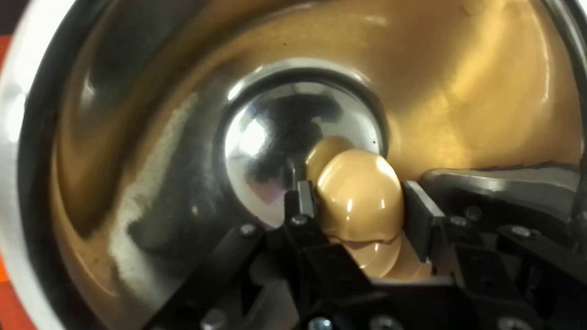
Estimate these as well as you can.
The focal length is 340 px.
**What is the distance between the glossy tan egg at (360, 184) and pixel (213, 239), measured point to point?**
Looks like 8.7 cm.

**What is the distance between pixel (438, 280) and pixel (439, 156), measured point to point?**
Looks like 10.1 cm.

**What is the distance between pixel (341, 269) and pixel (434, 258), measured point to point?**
Looks like 5.9 cm.

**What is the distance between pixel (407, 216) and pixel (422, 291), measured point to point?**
Looks like 7.0 cm.

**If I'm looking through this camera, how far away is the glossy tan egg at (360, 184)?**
Somewhere near 15.2 cm.

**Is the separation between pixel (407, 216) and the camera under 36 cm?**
Yes.

